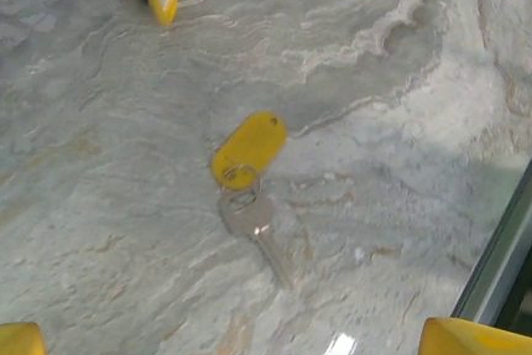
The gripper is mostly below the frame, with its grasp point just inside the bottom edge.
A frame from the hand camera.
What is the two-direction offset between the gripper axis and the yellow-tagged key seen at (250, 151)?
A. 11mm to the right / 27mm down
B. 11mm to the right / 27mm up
A

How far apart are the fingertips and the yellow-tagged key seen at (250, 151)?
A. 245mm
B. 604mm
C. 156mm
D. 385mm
C

